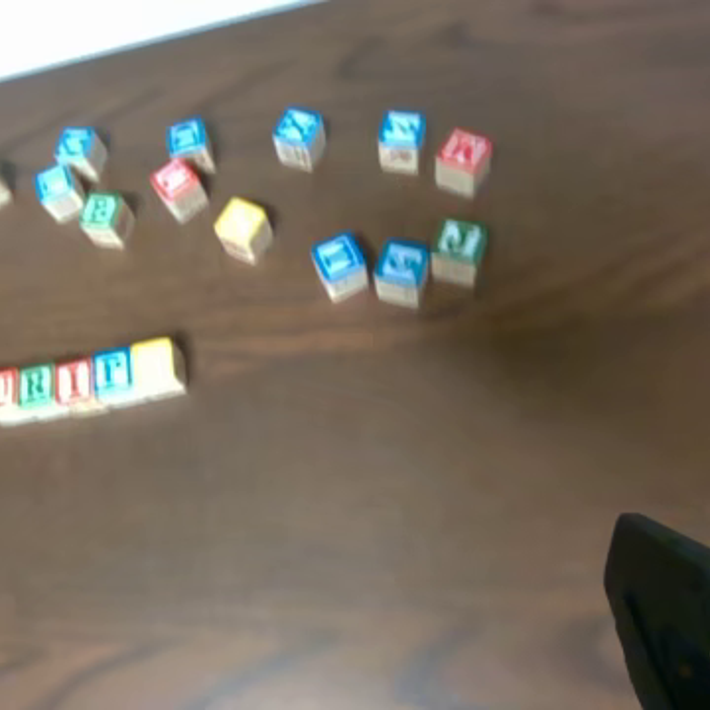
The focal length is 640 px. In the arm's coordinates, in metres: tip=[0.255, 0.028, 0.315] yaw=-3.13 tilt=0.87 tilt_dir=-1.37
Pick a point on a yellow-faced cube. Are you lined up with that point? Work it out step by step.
Yellow-faced cube: pixel (243, 229)
Going straight down, the gripper lands at: (382, 628)
Offset right in the image ~ -0.080 m
Offset up in the image ~ 0.271 m
Image right, in the arm's axes = (cos(yaw), sin(yaw)) = (cos(-3.13), sin(-3.13)) = (-1.000, -0.012)
Image up, in the arm's axes = (-sin(yaw), cos(yaw)) = (0.012, -1.000)
Move = offset right * image right + offset up * image up = -0.080 * (-1.000, -0.012) + 0.271 * (0.012, -1.000) = (0.083, -0.270) m
Goal = tip + move = (0.255, 0.028) + (0.083, -0.270) = (0.338, -0.242) m
Distance to move = sqrt(0.083**2 + (-0.270)**2) = 0.282 m
Lined up (within 0.02 m)? 0.282 >= 0.02, so no
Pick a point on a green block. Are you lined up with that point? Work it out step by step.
Green block: pixel (462, 237)
Going straight down, the gripper lands at: (382, 628)
Offset right in the image ~ 0.073 m
Offset up in the image ~ 0.242 m
Image right, in the arm's axes = (cos(yaw), sin(yaw)) = (cos(-3.13), sin(-3.13)) = (-1.000, -0.012)
Image up, in the arm's axes = (-sin(yaw), cos(yaw)) = (0.012, -1.000)
Move = offset right * image right + offset up * image up = 0.073 * (-1.000, -0.012) + 0.242 * (0.012, -1.000) = (-0.070, -0.243) m
Goal = tip + move = (0.255, 0.028) + (-0.070, -0.243) = (0.185, -0.215) m
Distance to move = sqrt((-0.070)**2 + (-0.243)**2) = 0.253 m
Lined up (within 0.02 m)? 0.253 >= 0.02, so no
